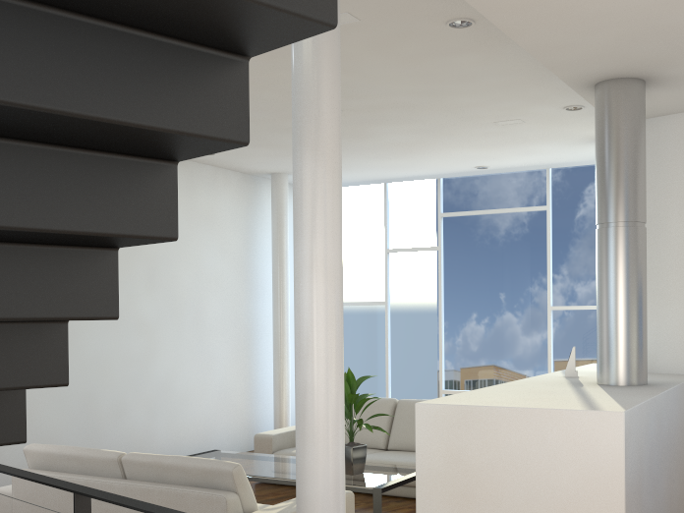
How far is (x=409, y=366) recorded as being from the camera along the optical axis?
8.04 metres

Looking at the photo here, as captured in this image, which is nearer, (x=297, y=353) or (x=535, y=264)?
(x=297, y=353)

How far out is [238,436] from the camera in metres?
7.35

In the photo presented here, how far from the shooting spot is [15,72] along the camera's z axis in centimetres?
138

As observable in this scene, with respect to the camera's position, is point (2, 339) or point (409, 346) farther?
point (409, 346)

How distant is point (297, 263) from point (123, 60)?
116 centimetres

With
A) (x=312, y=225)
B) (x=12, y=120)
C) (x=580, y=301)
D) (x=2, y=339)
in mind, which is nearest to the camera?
(x=12, y=120)

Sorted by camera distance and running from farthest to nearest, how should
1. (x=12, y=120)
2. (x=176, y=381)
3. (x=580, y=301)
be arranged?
(x=580, y=301)
(x=176, y=381)
(x=12, y=120)

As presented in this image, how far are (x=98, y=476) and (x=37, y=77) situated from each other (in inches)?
114

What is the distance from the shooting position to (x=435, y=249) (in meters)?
7.94

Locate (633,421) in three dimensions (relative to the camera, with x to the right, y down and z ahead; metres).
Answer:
(0.99, 0.56, 2.90)

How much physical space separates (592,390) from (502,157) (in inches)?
143

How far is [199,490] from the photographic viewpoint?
11.6 feet

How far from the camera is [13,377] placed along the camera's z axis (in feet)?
6.87

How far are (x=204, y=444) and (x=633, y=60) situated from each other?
4.68 m

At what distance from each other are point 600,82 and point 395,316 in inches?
176

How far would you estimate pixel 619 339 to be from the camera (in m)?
3.79

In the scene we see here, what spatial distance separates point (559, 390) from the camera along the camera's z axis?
11.7ft

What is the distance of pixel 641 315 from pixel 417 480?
137cm

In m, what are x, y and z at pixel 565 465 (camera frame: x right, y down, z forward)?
(0.75, 0.70, 2.86)

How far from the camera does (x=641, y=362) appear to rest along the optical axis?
3796 millimetres

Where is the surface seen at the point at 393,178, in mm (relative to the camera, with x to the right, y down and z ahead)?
(468, -701, 7939)

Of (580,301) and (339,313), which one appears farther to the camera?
(580,301)
